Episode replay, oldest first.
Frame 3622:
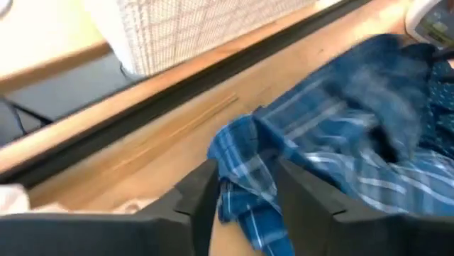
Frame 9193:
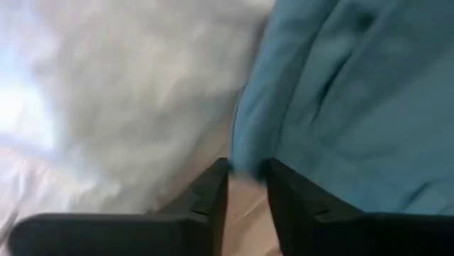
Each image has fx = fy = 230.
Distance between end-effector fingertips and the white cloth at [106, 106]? 8.1 centimeters
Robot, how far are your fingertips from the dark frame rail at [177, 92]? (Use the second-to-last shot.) 17.4 centimeters
